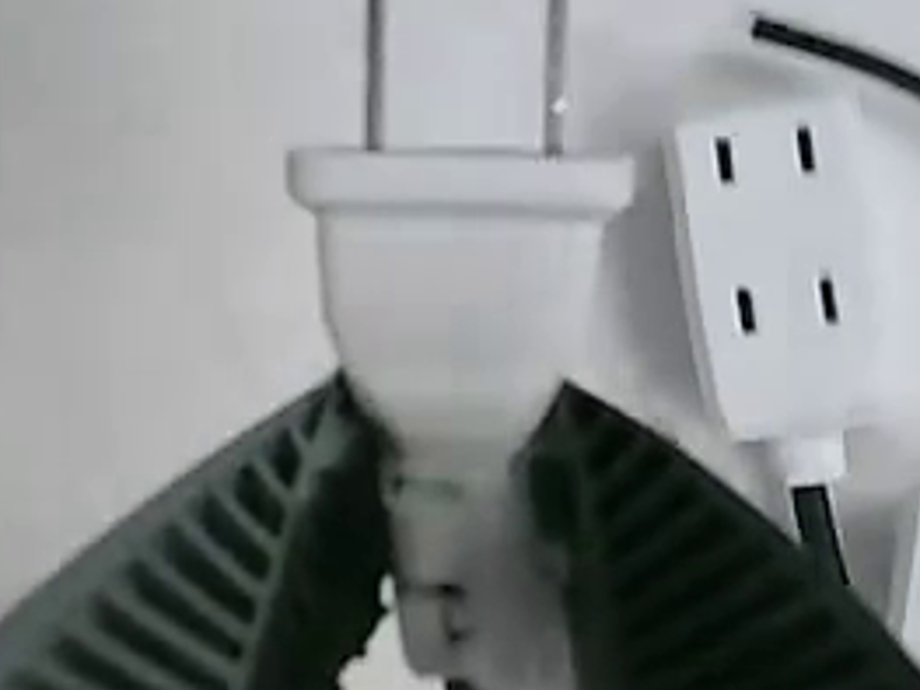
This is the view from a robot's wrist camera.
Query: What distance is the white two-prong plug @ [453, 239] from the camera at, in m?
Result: approximately 0.120 m
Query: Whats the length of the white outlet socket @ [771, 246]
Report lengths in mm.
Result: approximately 53 mm
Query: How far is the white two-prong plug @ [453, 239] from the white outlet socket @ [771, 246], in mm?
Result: approximately 137 mm
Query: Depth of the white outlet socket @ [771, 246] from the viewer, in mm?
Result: approximately 247 mm
